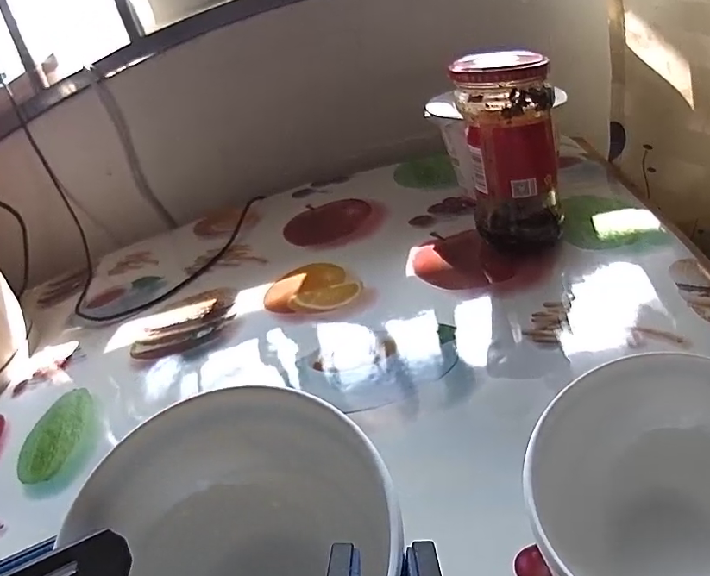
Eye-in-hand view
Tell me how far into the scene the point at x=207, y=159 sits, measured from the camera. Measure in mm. 590 millimetres
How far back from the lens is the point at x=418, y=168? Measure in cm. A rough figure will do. 54 centimetres
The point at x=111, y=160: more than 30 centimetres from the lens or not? yep
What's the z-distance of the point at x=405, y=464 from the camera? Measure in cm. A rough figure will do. 24 centimetres
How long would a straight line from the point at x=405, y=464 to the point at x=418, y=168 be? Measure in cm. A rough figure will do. 37 centimetres
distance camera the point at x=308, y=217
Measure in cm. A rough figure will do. 51 centimetres
